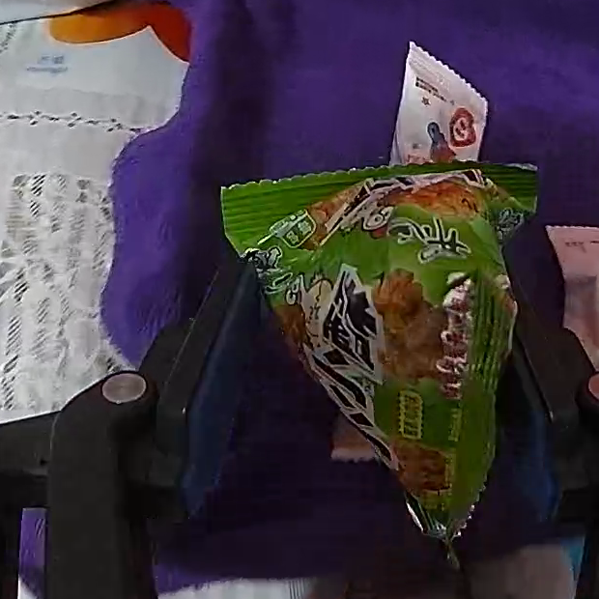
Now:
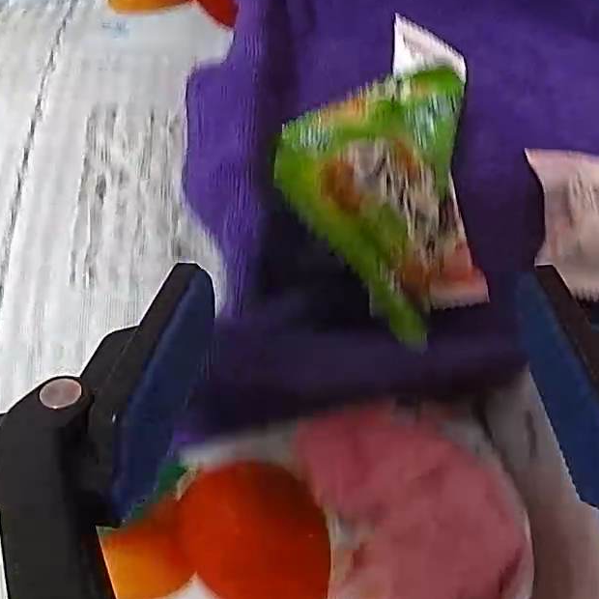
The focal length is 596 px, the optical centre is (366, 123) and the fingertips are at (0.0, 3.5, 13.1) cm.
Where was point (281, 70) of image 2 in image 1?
[248, 104]
